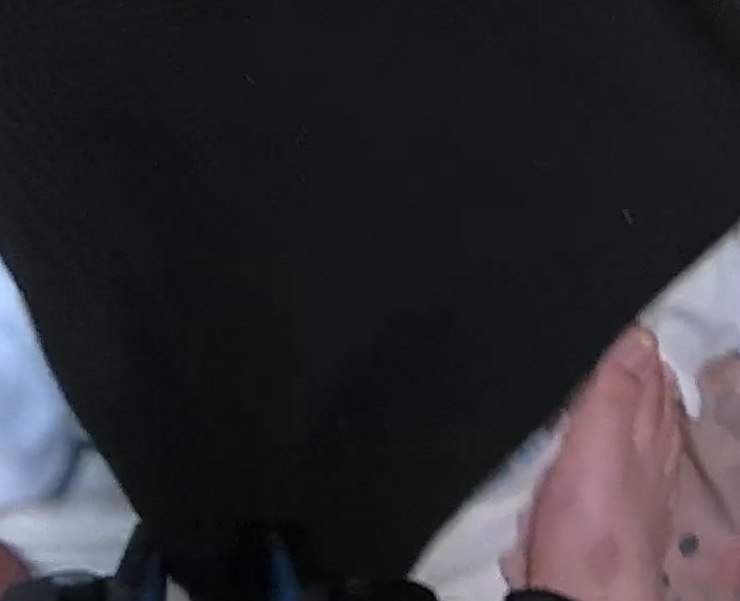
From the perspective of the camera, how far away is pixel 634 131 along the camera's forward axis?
246 millimetres

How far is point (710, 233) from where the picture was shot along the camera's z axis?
274mm

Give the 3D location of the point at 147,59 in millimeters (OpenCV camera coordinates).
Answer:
(-45, -51, 151)

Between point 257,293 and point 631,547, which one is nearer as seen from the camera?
point 257,293

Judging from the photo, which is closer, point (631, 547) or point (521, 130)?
point (521, 130)

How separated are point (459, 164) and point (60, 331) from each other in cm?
11.6

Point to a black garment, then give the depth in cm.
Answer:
(287, 126), 17.8 cm

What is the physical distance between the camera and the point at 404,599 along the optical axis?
96 millimetres

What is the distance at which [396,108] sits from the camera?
197 millimetres

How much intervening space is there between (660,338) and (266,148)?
0.215 metres

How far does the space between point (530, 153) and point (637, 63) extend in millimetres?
64

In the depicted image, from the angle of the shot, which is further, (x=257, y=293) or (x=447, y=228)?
(x=447, y=228)

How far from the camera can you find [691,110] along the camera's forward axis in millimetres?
263

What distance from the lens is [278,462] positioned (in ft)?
0.576

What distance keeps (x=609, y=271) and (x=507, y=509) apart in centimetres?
9.7

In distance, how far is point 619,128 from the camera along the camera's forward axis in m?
0.243

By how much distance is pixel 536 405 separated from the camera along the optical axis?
9.20 inches

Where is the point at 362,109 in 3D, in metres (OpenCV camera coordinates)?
(-0.001, -0.048, 0.191)
